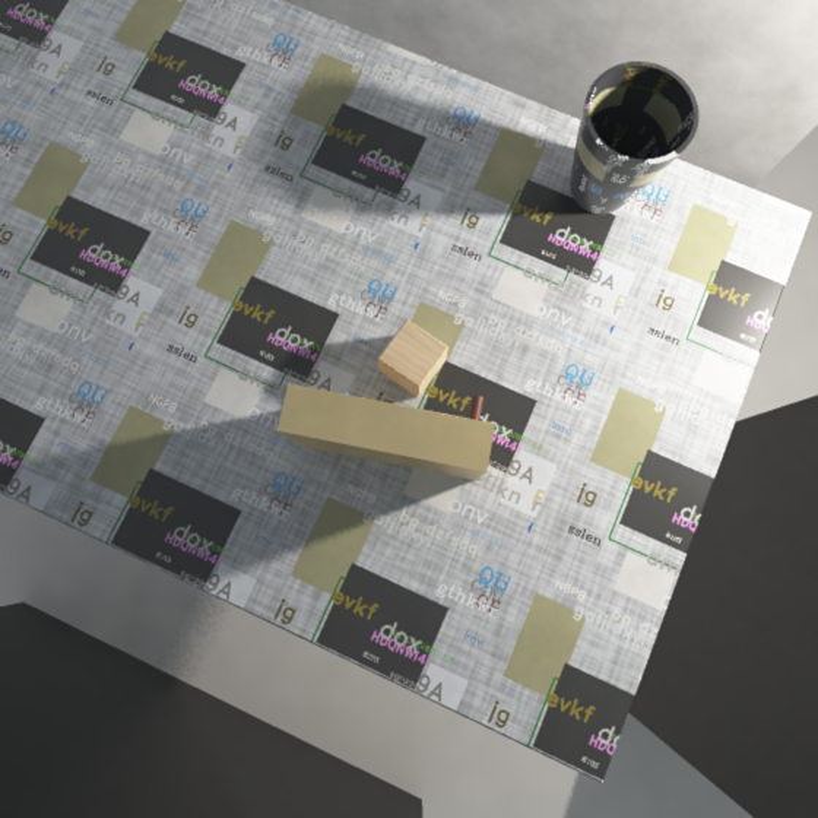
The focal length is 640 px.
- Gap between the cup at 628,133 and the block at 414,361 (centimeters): 18 centimeters
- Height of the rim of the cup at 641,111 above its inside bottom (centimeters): 10 centimeters
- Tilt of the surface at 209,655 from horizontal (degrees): 0°
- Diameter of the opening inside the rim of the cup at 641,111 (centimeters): 8 centimeters
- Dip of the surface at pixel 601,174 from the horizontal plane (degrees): 82°
